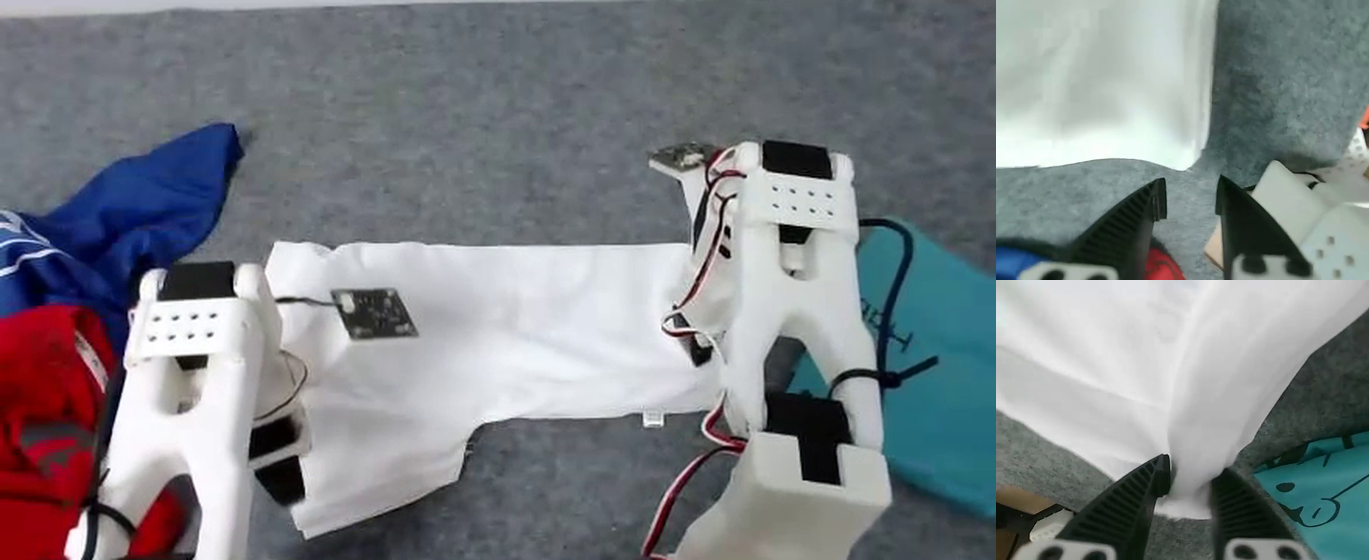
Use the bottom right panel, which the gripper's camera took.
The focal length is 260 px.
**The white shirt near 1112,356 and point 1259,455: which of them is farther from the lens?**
The farther one is point 1259,455.

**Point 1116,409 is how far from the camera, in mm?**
155 millimetres or so.

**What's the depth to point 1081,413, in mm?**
Looks like 159 millimetres.

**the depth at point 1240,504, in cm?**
Close to 9.7 centimetres.

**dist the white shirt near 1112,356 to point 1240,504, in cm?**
Straight line: 9.8 centimetres.

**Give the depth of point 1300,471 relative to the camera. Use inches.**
The camera is 6.5 inches from point 1300,471.

